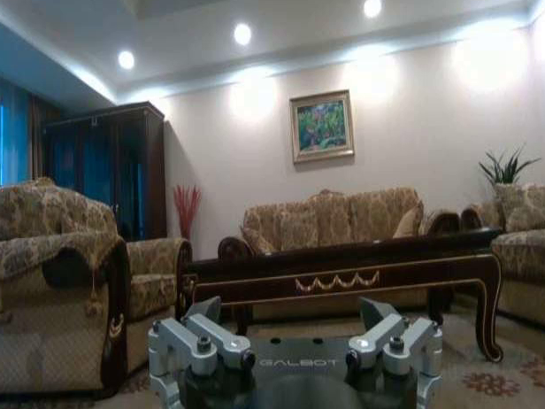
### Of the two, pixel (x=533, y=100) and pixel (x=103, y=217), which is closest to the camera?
It's pixel (x=103, y=217).

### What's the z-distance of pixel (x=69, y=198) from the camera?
The camera is 2.06 m from pixel (x=69, y=198).

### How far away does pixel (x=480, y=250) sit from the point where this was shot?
Around 1.43 m.

